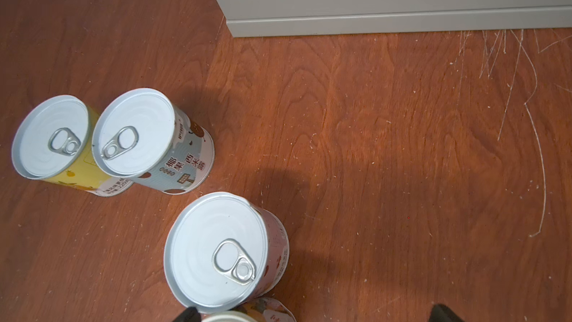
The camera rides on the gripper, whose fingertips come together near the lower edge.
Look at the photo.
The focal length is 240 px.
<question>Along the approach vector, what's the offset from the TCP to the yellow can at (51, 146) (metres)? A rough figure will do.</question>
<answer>0.14</answer>
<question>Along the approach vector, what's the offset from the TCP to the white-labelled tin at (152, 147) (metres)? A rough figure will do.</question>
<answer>0.12</answer>
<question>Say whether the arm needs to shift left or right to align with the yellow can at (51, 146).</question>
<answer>left</answer>
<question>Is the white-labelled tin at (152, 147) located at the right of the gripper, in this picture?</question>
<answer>no</answer>
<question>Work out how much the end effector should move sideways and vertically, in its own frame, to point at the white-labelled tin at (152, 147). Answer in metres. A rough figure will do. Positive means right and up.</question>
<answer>(-0.13, 0.02)</answer>
